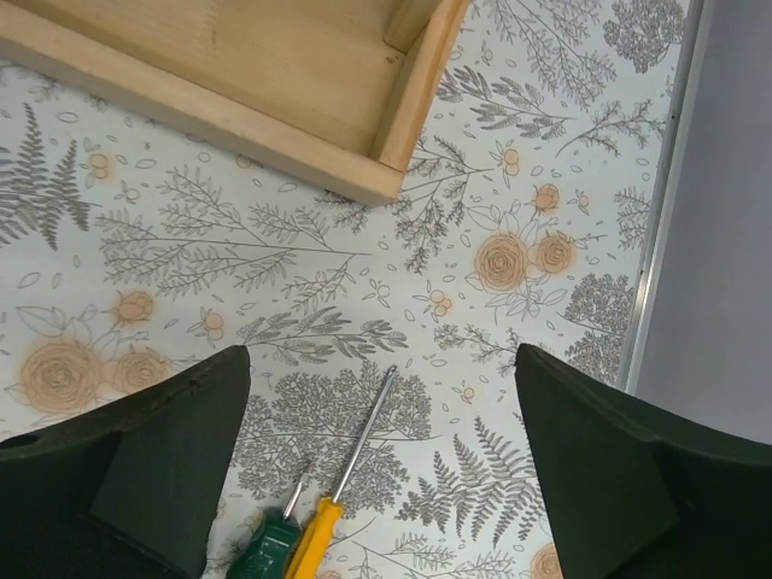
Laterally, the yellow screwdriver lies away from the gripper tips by 4.2 centimeters to the left.
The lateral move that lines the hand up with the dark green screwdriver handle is 6.9 centimeters to the left.
